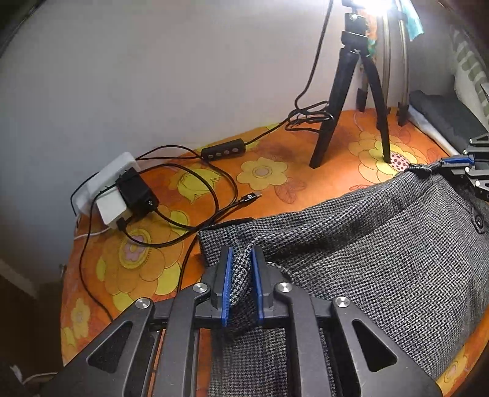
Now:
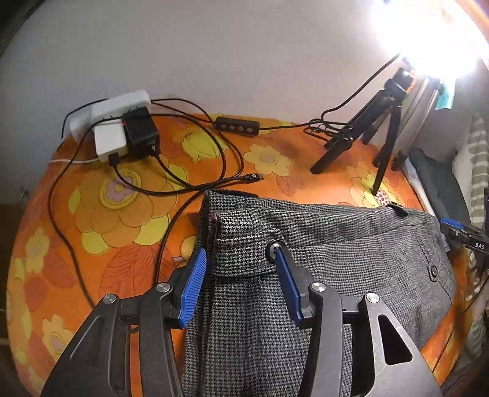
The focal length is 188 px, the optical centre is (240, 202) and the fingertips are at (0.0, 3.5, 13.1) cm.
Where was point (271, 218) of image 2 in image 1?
[264, 243]
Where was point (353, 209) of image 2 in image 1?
[365, 192]
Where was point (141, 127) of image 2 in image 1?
[133, 188]
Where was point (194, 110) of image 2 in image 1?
[180, 151]
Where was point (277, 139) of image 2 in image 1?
[267, 146]
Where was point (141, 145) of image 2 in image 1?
[140, 204]
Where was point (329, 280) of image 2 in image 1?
[352, 290]
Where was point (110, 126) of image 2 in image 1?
[108, 196]
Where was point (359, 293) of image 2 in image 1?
[395, 291]
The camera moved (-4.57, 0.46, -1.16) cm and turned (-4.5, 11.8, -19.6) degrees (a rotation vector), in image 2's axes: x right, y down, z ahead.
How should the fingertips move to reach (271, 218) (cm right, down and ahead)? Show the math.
Same point in image 1: (264, 243)
Lens distortion: small
With the camera's turn undone = (264, 243) rotated by (4.5, -11.8, 19.6) degrees = (213, 227)
Disparity in x = 213 - 271 = -58 px
Pixels from centre = 213 - 240 = -27 px
Depth = (focal length * move right - pixels from centre * move ahead) / disparity = (188 * (-4.57) - (-27) * (-1.16)) / (-58) = (-859.16 - 31.32) / (-58) = -890.48 / (-58) = 15.4 cm
Right of the camera = (x - centre x) * depth / focal length = (271 - 240) * 15.4 / 188 = 2.5 cm
Down from the camera = (y - centre y) * depth / focal length = (218 - 202) * 15.4 / 188 = 1.3 cm
From the fingertips = (right, down, depth) - fingertips = (2.5, 1.3, 15.4) - (0.0, 3.5, 13.1) = (2.5, -2.2, 2.3) cm
Would the fingertips close on that exact spot? no
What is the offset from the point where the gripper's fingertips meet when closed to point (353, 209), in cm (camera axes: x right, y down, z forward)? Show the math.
Same point in image 1: (365, 192)
Lens distortion: large, but it has little effect on this depth
With the camera's turn undone = (365, 192) rotated by (4.5, -11.8, 19.6) degrees = (315, 211)
Disparity in x = 315 - 353 = -38 px
Pixels from centre = 315 - 240 = 75 px
Depth = (focal length * move right - pixels from centre * move ahead) / disparity = (188 * (-4.57) - 75 * (-1.16)) / (-38) = (-859.16 - (-87)) / (-38) = -772.16 / (-38) = 20.3 cm
Right of the camera: about 13.9 cm
Down from the camera: about 0.9 cm
From the fingertips = (right, down, depth) - fingertips = (13.9, 0.9, 20.3) - (0.0, 3.5, 13.1) = (13.9, -2.6, 7.2) cm
Would the fingertips close on that exact spot? no
